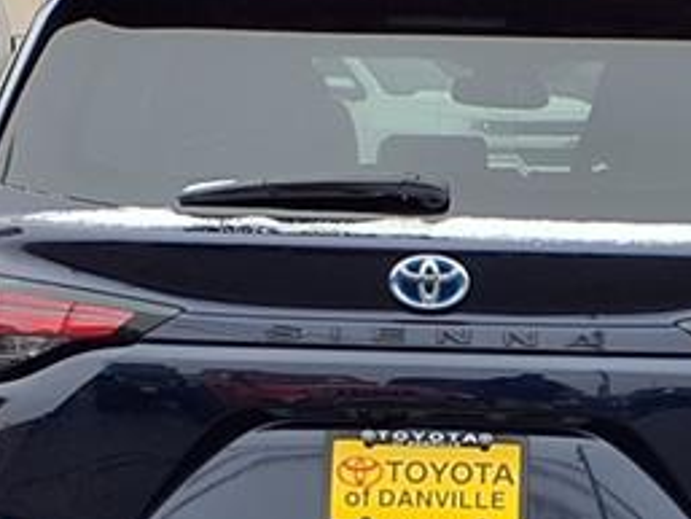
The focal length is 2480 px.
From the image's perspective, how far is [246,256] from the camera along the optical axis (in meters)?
4.03

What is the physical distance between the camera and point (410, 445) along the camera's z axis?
395 centimetres

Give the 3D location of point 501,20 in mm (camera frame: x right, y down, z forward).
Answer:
(276, -422, 4394)

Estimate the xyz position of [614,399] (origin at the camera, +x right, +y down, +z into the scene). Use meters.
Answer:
(0.43, 0.22, 3.94)

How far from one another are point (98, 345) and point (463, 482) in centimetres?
64

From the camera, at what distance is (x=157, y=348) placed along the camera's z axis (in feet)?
13.2

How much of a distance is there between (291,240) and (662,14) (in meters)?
0.85

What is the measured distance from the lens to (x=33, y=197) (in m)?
4.26

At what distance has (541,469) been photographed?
3.94 metres

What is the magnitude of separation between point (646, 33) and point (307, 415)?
98 centimetres

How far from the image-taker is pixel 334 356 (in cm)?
398

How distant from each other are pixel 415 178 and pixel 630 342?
479 millimetres

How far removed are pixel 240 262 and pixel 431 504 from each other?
50cm

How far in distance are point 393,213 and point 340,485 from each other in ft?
1.54

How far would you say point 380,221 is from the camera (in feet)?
13.4

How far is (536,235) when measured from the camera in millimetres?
4021

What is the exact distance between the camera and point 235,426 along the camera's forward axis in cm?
400

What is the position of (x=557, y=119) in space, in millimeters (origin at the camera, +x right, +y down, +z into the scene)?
(367, -242, 4287)
